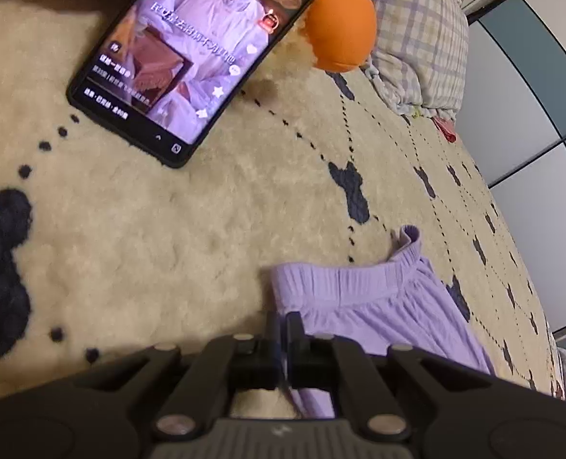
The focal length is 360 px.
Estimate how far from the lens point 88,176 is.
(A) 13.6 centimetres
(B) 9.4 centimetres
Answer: (A)
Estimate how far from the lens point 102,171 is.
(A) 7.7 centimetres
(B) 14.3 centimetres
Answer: (B)
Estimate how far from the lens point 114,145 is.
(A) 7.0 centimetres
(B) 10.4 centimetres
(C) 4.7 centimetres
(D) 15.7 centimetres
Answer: (D)
